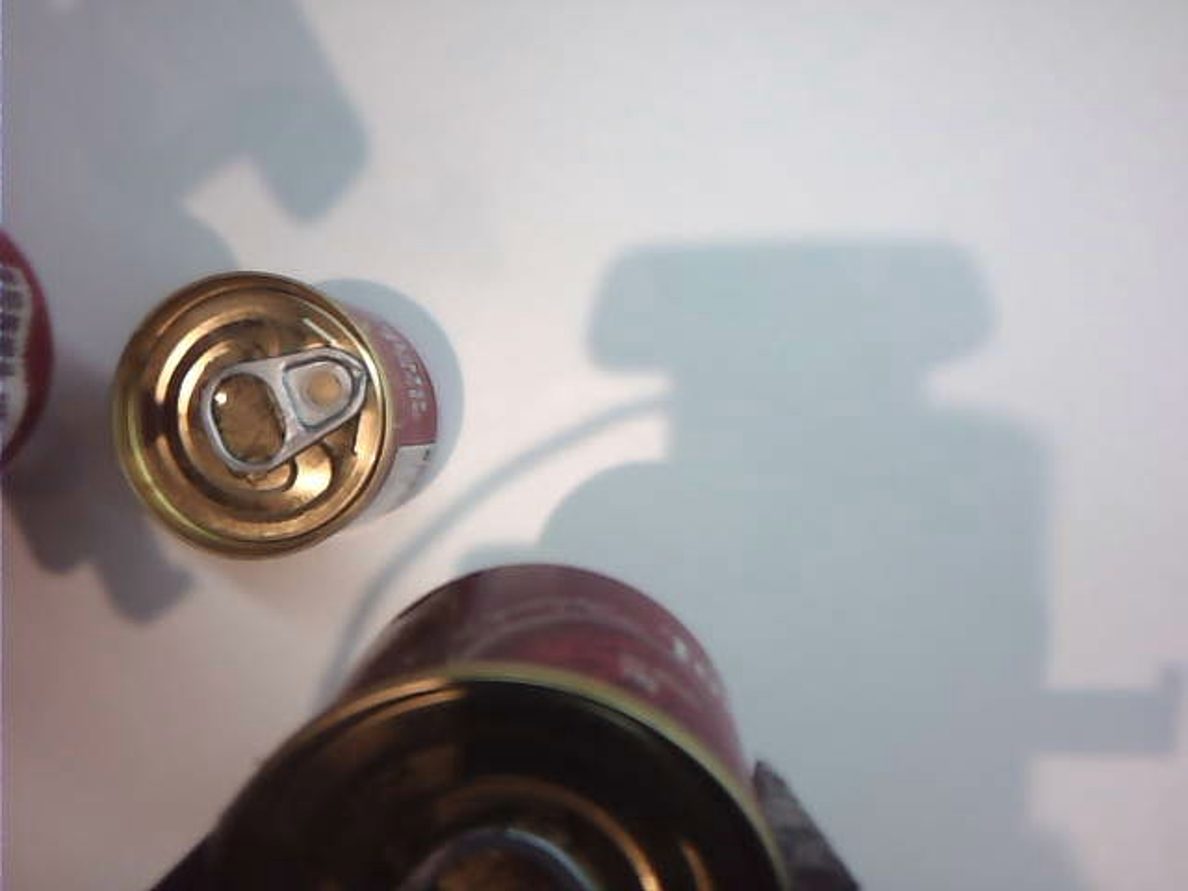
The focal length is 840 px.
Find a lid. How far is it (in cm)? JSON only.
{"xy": [249, 400], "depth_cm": 16.3}
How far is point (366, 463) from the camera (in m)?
0.162
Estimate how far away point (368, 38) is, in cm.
19.2
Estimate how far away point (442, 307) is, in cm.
19.5
